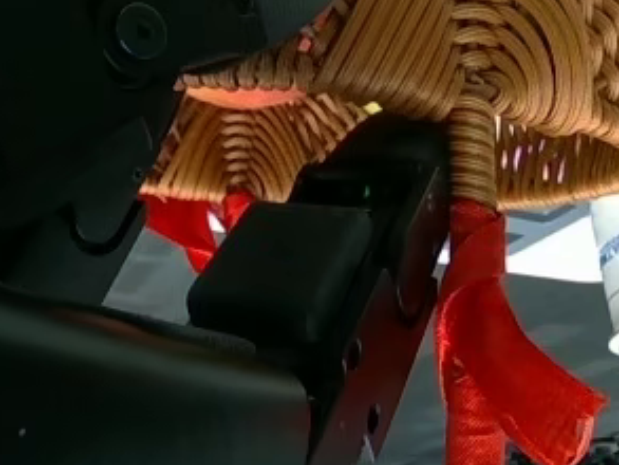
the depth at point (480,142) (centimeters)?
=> 14.1 centimeters.
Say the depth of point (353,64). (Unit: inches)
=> 5.3 inches.
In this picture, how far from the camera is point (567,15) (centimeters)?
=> 14.9 centimeters.
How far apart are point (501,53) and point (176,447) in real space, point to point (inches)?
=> 3.8 inches.
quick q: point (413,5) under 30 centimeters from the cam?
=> Yes.
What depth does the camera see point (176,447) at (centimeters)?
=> 7.4 centimeters.
